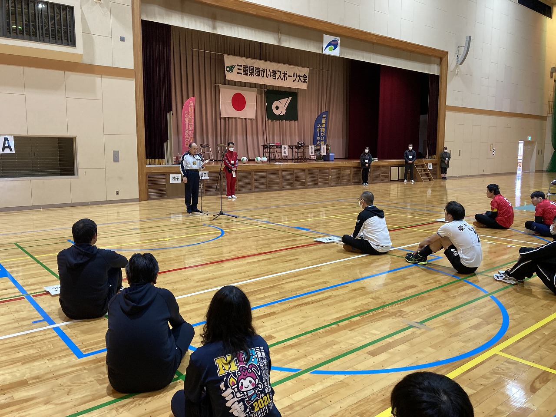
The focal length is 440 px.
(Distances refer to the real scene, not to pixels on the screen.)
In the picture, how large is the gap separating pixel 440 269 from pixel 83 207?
8.83 metres

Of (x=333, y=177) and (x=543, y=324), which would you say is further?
(x=333, y=177)

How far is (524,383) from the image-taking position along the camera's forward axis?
9.10ft

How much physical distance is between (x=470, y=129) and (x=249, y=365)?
76.5ft

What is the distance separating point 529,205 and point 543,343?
9393mm

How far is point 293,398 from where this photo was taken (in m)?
2.62

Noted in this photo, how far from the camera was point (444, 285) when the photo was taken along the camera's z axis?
482 centimetres

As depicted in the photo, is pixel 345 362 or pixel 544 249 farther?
pixel 544 249

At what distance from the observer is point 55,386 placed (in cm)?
279

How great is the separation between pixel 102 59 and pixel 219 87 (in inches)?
287

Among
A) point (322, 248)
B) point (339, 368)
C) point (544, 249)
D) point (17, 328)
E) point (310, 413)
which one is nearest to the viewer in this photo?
point (310, 413)

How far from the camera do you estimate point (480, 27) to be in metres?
22.0

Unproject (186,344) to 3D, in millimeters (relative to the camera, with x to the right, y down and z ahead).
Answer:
(-619, 922, 2959)

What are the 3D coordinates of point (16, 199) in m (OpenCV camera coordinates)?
(-6.23, -0.21, 10.41)

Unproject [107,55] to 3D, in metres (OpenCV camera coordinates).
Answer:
(-4.39, -3.95, 11.28)

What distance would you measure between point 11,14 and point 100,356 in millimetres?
9223

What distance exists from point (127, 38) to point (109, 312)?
423 inches

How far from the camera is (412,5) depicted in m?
18.5

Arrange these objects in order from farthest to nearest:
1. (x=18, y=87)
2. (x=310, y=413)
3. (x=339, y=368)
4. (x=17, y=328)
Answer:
1. (x=18, y=87)
2. (x=17, y=328)
3. (x=339, y=368)
4. (x=310, y=413)

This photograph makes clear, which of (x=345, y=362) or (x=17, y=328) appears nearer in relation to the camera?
(x=345, y=362)

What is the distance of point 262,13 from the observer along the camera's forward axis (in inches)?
549

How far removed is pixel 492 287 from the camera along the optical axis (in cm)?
471

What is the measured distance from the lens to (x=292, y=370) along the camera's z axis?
295 centimetres
